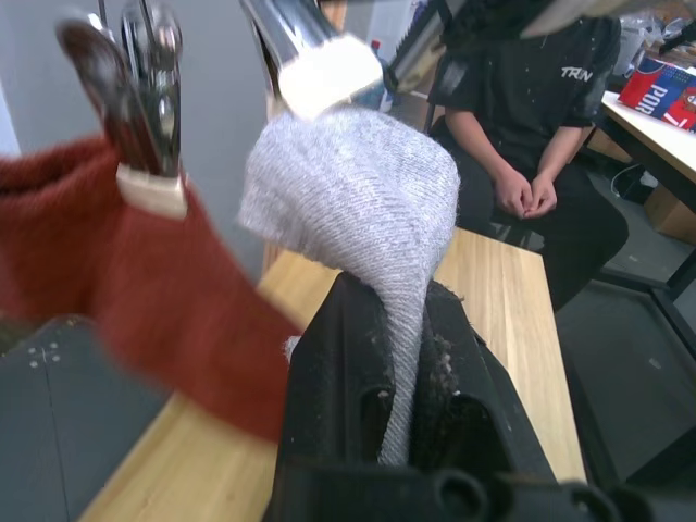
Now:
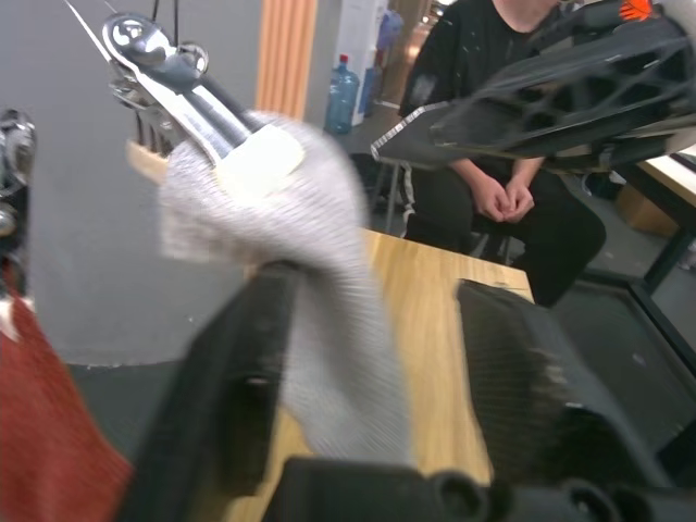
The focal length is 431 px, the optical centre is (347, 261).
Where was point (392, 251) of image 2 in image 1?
hidden
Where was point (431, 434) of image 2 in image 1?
hidden
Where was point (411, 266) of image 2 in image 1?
hidden
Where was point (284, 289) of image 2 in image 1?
on the gripper
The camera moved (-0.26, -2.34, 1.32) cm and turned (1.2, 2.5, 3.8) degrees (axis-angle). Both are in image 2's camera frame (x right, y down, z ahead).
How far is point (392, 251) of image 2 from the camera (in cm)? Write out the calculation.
In image 1: hidden, so can't triangulate
Estimated depth ≈ 57.8 cm
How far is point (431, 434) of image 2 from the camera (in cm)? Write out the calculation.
In image 1: hidden, so can't triangulate
Estimated depth ≈ 33.8 cm
